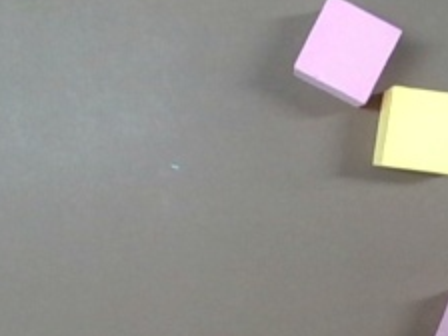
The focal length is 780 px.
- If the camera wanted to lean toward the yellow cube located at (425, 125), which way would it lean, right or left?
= right
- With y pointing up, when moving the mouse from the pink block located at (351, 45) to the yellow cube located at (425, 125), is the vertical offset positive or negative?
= negative
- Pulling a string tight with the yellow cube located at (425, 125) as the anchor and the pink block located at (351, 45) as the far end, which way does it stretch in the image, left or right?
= left
